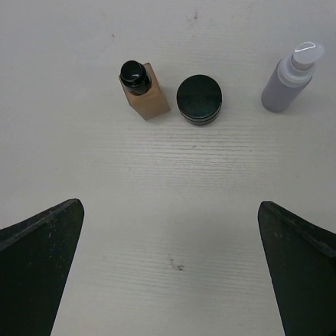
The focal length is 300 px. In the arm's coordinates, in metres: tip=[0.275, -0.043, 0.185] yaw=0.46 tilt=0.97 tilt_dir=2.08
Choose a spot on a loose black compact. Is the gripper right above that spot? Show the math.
Loose black compact: pixel (199, 99)
Going straight down, the gripper lands at: (188, 202)
Offset right in the picture ~ 0.013 m
Offset up in the picture ~ 0.101 m
Picture right, in the arm's axes = (cos(yaw), sin(yaw)) = (cos(0.46), sin(0.46)) = (0.896, 0.444)
Picture up, in the arm's axes = (-sin(yaw), cos(yaw)) = (-0.444, 0.896)
Move = offset right * picture right + offset up * picture up = 0.013 * (0.896, 0.444) + 0.101 * (-0.444, 0.896) = (-0.033, 0.096) m
Goal = tip + move = (0.275, -0.043) + (-0.033, 0.096) = (0.242, 0.053) m
Length of the move = sqrt((-0.033)**2 + 0.096**2) = 0.102 m
Lined up (within 0.02 m)? 0.102 >= 0.02, so no
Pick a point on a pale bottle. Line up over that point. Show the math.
Pale bottle: pixel (288, 83)
Going straight down, the gripper lands at: (188, 202)
Offset right in the picture ~ 0.086 m
Offset up in the picture ~ 0.097 m
Picture right, in the arm's axes = (cos(yaw), sin(yaw)) = (cos(0.46), sin(0.46)) = (0.896, 0.444)
Picture up, in the arm's axes = (-sin(yaw), cos(yaw)) = (-0.444, 0.896)
Move = offset right * picture right + offset up * picture up = 0.086 * (0.896, 0.444) + 0.097 * (-0.444, 0.896) = (0.034, 0.125) m
Goal = tip + move = (0.275, -0.043) + (0.034, 0.125) = (0.309, 0.082) m
Length of the move = sqrt(0.034**2 + 0.125**2) = 0.130 m
Already lined up (within 0.02 m)? 0.130 >= 0.02, so no
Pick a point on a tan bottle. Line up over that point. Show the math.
Tan bottle: pixel (146, 95)
Going straight down, the gripper lands at: (188, 202)
Offset right in the picture ~ -0.033 m
Offset up in the picture ~ 0.094 m
Picture right, in the arm's axes = (cos(yaw), sin(yaw)) = (cos(0.46), sin(0.46)) = (0.896, 0.444)
Picture up, in the arm's axes = (-sin(yaw), cos(yaw)) = (-0.444, 0.896)
Move = offset right * picture right + offset up * picture up = -0.033 * (0.896, 0.444) + 0.094 * (-0.444, 0.896) = (-0.071, 0.070) m
Goal = tip + move = (0.275, -0.043) + (-0.071, 0.070) = (0.204, 0.027) m
Length of the move = sqrt((-0.071)**2 + 0.070**2) = 0.100 m
Already lined up (within 0.02 m)? 0.100 >= 0.02, so no
